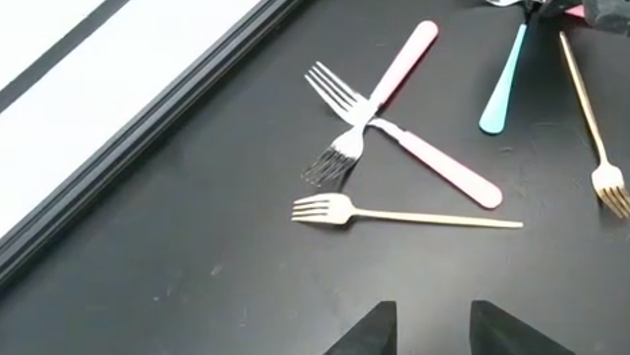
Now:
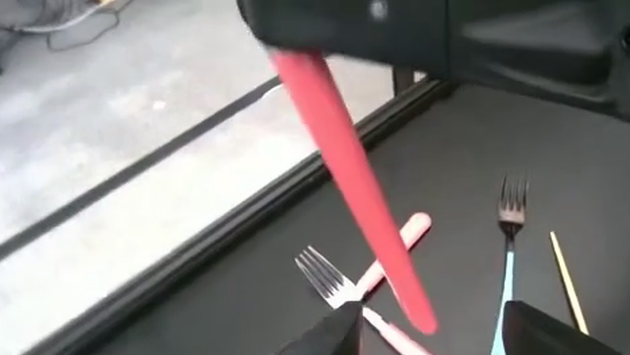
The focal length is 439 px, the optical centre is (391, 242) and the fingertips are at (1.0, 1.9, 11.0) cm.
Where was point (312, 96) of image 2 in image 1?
out of view
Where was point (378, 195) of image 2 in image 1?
out of view
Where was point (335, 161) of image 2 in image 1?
out of view
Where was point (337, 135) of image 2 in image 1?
out of view
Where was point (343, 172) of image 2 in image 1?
out of view
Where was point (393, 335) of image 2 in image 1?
[411, 142]
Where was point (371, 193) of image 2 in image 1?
out of view
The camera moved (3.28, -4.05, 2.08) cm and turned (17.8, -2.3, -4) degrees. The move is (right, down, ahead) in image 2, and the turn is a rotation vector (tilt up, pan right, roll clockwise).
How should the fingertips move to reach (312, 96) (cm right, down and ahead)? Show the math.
In image 1: out of view, so can't triangulate
Estimated depth ≈ 8.6 cm
Right of the camera = (x - centre x) * depth / focal length = (312 - 391) * 8.6 / 439 = -1.5 cm
Down from the camera = (y - centre y) * depth / focal length = (96 - 242) * 8.6 / 439 = -2.9 cm
Offset = (right, down, depth) - fingertips = (-1.5, -2.9, 8.6) - (1.0, 1.9, 11.0) = (-2.5, -4.8, -2.4) cm
Between the fingers? no
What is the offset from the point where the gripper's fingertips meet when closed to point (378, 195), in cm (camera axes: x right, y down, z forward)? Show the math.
In image 1: out of view, so can't triangulate
Estimated depth ≈ 10.4 cm
Right of the camera = (x - centre x) * depth / focal length = (378 - 391) * 10.4 / 439 = -0.3 cm
Down from the camera = (y - centre y) * depth / focal length = (195 - 242) * 10.4 / 439 = -1.1 cm
Offset = (right, down, depth) - fingertips = (-0.3, -1.1, 10.4) - (1.0, 1.9, 11.0) = (-1.3, -3.0, -0.6) cm
Between the fingers? no
